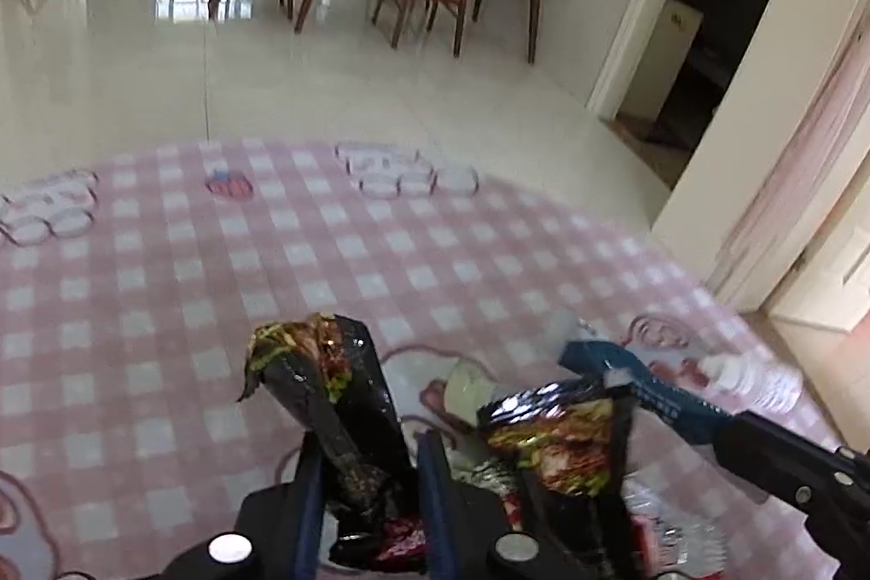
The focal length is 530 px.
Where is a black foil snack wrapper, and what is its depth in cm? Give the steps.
Location: (318, 363)
Opposite edges: (291, 322), (373, 569)
Span in pixels = sqrt((373 - 291)^2 + (569 - 322)^2) = 260 px
Physical span ≈ 6.1 cm
Depth = focal length * physical span / span in pixels = 530 * 6.1 / 260 = 12.4 cm
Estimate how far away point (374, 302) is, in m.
0.20
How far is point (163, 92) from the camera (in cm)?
168.6
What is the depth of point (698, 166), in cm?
141.9
